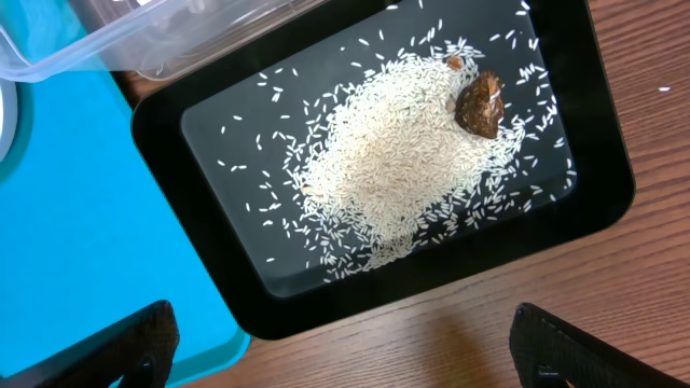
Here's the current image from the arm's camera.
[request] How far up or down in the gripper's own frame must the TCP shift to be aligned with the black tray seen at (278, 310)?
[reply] 12.9 cm down
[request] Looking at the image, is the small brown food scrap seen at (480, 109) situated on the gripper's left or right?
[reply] Right
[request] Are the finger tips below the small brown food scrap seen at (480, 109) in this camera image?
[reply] Yes
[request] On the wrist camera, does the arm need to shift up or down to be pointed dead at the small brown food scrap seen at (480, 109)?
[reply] Up
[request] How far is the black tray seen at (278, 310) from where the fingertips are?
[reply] 19.8 cm
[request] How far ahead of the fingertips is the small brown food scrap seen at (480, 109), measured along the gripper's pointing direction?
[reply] 13.8 cm
